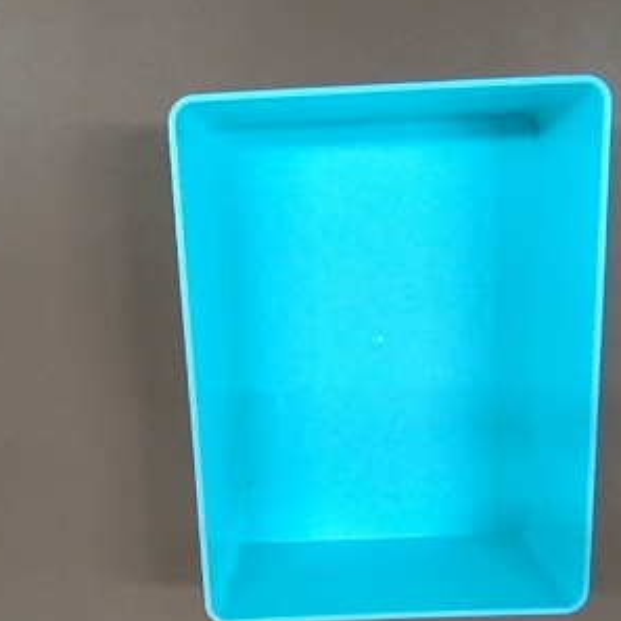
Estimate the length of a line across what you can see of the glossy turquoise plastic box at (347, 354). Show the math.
Physical size: about 24.2 cm
Edges: (188, 363), (599, 342)
Apparent size = sqrt((599 - 188)^2 + (363 - 342)^2) = 412 px
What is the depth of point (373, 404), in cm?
58.1
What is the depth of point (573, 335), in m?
0.498
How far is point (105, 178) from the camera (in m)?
0.550
